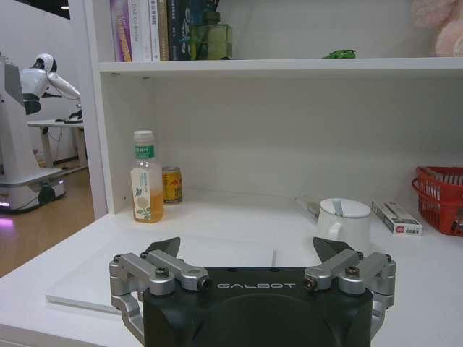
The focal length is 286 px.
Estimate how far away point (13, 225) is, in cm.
230.3
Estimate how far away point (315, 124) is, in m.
0.760
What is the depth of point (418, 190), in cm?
66.0
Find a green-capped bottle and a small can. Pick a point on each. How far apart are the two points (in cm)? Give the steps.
Green-capped bottle: pixel (146, 177), depth ≈ 61.2 cm
Small can: pixel (171, 185), depth ≈ 73.7 cm
Difference across the image ≈ 3.6 cm
Depth difference = 73.7 − 61.2 = 12.5 cm
Straight-line distance = √(difference across the image² + depth difference²) = √(3.6² + 12.5²) = 13.0 cm
